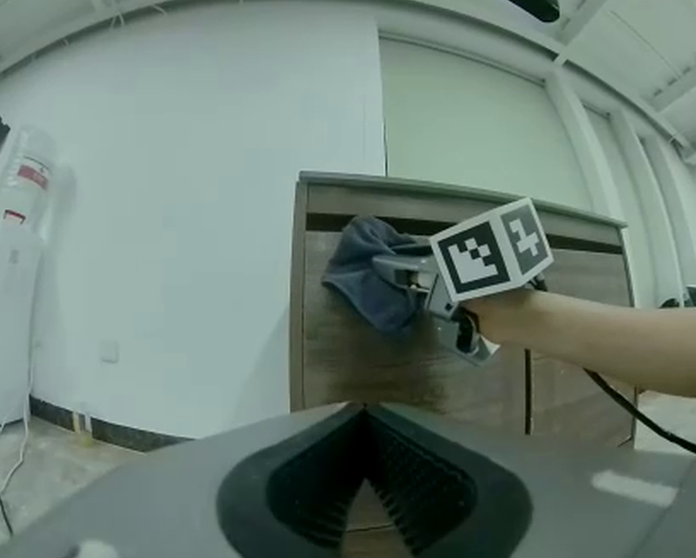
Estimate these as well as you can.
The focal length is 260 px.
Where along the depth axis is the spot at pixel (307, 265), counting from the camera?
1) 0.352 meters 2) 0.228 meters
1)
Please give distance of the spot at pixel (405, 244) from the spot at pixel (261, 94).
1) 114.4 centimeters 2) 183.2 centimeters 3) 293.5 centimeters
1)
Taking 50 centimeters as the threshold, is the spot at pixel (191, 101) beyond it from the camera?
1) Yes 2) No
1)
